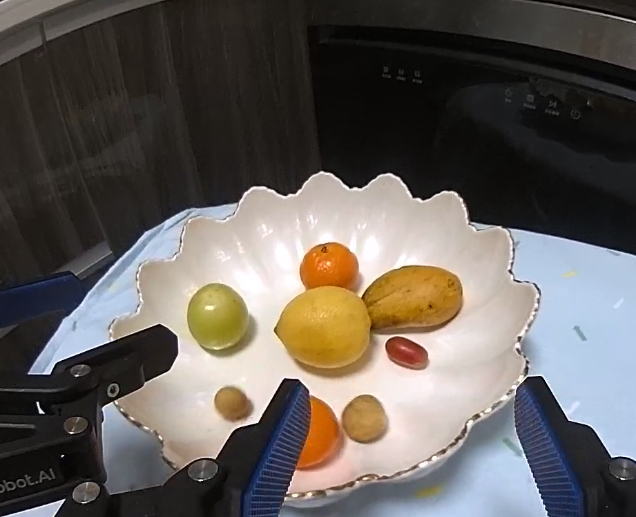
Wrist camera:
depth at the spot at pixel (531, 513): 7.3 inches.
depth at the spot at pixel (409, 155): 23.5 inches.
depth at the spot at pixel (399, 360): 11.0 inches.
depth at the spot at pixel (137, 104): 21.8 inches.
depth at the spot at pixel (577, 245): 13.9 inches.
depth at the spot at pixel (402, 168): 24.4 inches.
